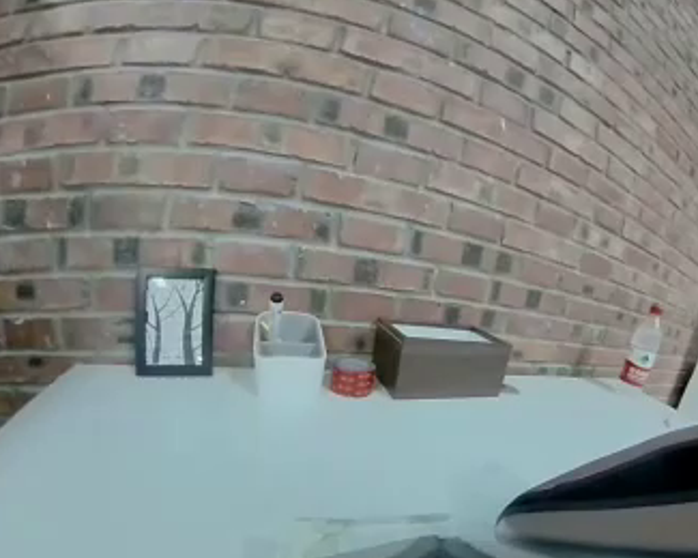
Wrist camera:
Query: From this vantage point, how far off is point (656, 243) in centimeters? Tell me briefly.
Result: Along the camera's viewing axis, point (656, 243) is 69.3 cm out.
Query: Could you figure out which of point (469, 258) and point (168, 299) is farther away? Tell me briefly.
Result: Of point (469, 258) and point (168, 299), the one farther from the camera is point (469, 258).
Query: Point (522, 385) — depth in centimeters? Tell me briefly.
Result: Along the camera's viewing axis, point (522, 385) is 55.3 cm out.
Query: Point (557, 230) and point (389, 112): which of them is farther from the lens? Tell me briefly.
Result: Given point (557, 230) and point (389, 112), the farther one from the lens is point (557, 230).
